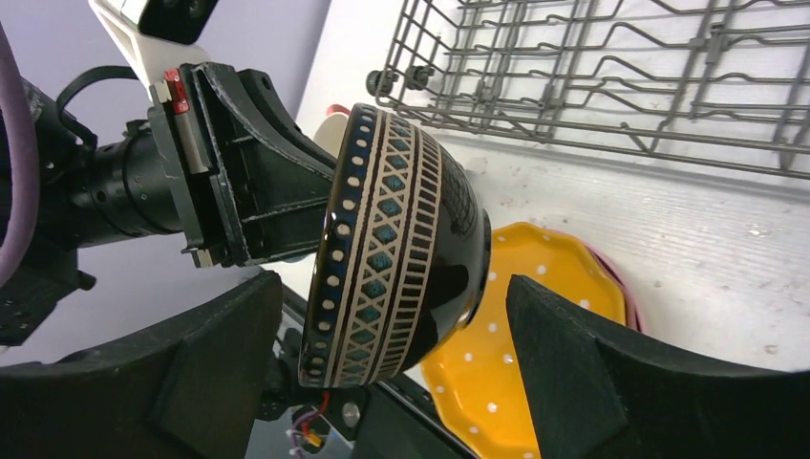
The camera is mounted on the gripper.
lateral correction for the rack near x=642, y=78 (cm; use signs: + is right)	+21.6
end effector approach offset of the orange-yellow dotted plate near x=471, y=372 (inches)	2.4
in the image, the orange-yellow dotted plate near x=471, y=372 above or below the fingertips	below
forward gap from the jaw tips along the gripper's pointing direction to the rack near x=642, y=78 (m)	0.251
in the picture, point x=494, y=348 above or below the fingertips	below
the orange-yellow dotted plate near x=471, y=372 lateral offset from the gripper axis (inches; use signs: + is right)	+2.6
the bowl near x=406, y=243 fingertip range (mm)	28
